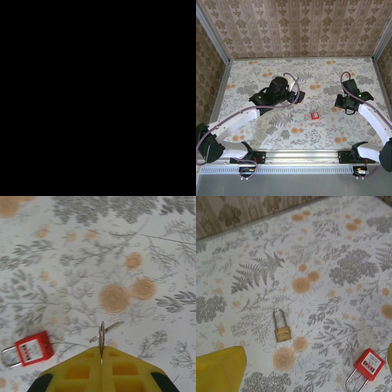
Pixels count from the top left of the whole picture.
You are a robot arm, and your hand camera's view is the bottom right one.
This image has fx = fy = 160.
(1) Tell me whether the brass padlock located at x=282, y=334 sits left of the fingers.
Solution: yes
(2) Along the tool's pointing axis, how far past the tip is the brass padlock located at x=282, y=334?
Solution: Looks like 18.3 centimeters.
